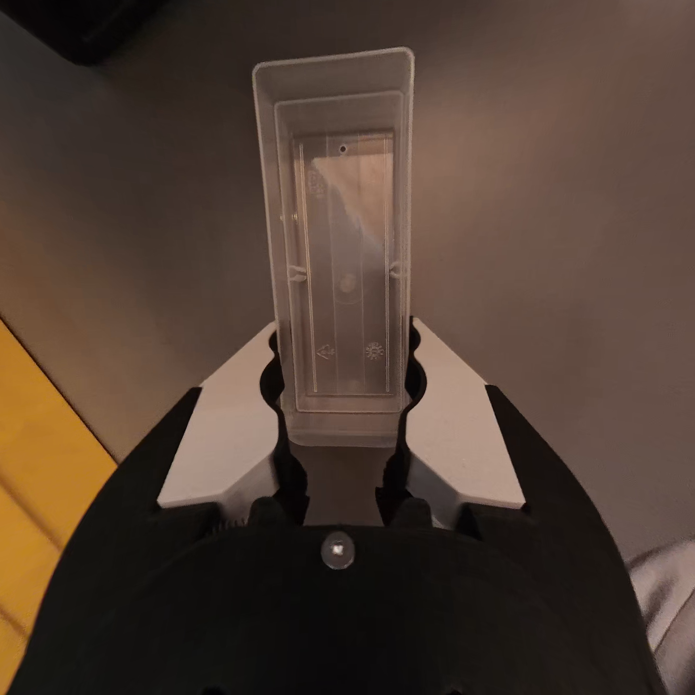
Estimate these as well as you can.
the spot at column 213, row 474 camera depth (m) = 0.067
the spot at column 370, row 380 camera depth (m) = 0.158
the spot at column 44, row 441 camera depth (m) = 0.157
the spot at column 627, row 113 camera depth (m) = 0.127
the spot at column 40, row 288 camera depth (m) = 0.168
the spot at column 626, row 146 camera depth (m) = 0.130
